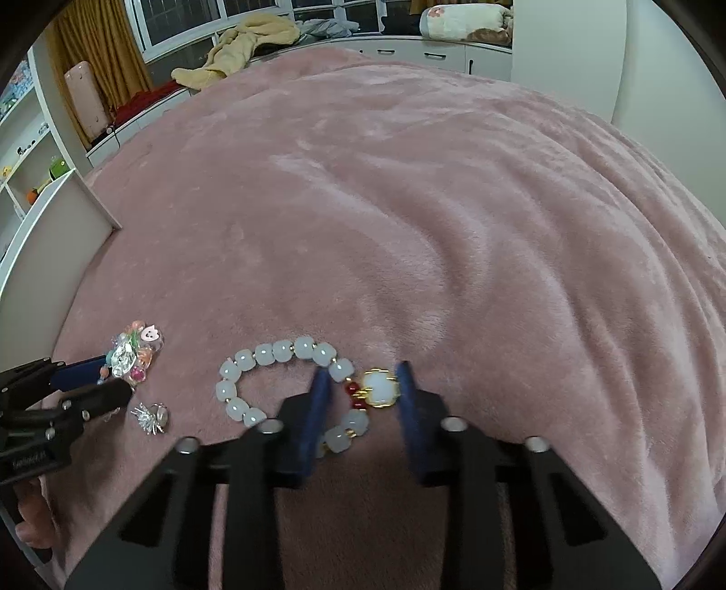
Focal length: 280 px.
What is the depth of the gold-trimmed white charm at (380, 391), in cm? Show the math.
Physical size ≈ 1.6 cm
Edges: (380, 368), (380, 407)
Size in pixels = 407 − 368 = 39 px
Depth = focal length × physical size / size in pixels = 280 × 1.6 / 39 = 11.5 cm
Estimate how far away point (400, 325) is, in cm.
12.0
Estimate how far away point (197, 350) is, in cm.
12.6
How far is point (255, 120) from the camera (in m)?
0.293
